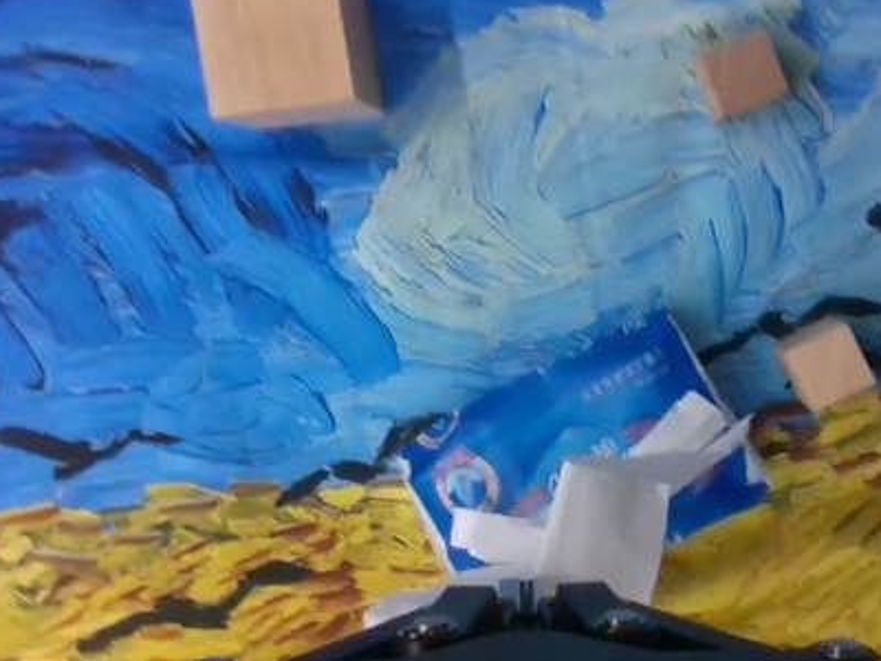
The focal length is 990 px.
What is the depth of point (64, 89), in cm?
45.5
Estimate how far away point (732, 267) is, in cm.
45.8
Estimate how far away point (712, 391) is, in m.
0.43
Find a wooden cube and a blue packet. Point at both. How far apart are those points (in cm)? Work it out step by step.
Wooden cube: pixel (280, 3), depth ~ 39.6 cm
Blue packet: pixel (481, 463), depth ~ 42.8 cm
Difference across the image ~ 20.3 cm
Depth difference = 42.8 - 39.6 = 3.2 cm
Distance = sqrt(difference across the image**2 + depth difference**2) = sqrt(20.3**2 + 3.2**2) = 20.6 cm
